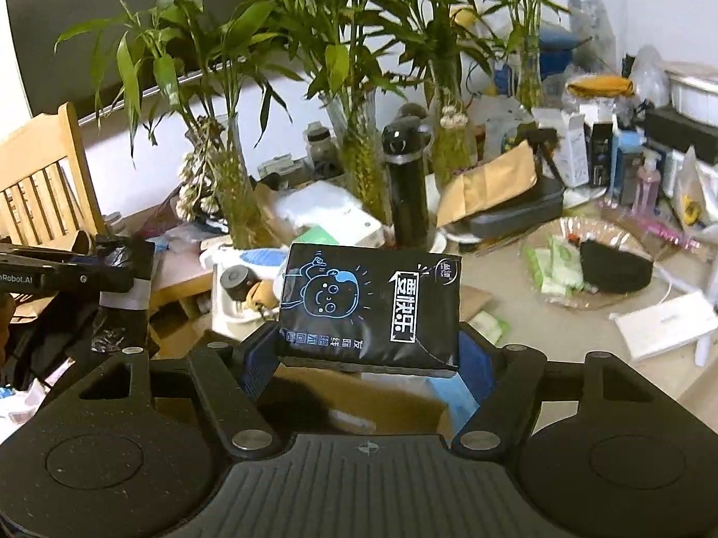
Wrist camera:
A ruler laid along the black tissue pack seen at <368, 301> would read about 6.1 cm.
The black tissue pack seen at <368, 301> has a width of 4.2 cm.
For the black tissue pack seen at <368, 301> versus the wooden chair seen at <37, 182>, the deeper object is the wooden chair.
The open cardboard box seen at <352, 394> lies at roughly 30.1 cm from the camera.
